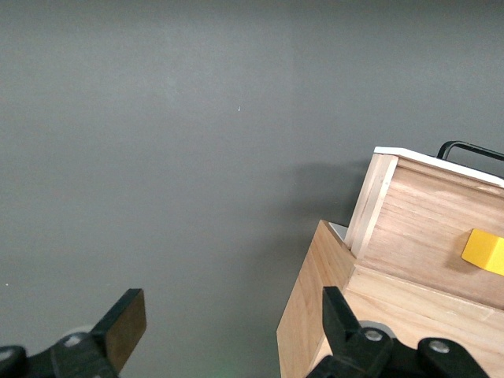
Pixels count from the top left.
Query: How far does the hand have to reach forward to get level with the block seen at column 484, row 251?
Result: approx. 25.6 centimetres
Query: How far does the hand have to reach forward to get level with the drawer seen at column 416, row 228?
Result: approx. 29.0 centimetres
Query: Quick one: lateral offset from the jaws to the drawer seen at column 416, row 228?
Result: right 25.3 centimetres
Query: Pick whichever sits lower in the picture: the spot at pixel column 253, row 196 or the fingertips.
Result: the fingertips
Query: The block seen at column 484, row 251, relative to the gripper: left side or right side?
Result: right
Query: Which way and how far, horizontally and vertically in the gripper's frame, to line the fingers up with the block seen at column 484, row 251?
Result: right 33.1 centimetres, down 4.3 centimetres
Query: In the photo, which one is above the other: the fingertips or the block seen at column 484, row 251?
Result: the block seen at column 484, row 251
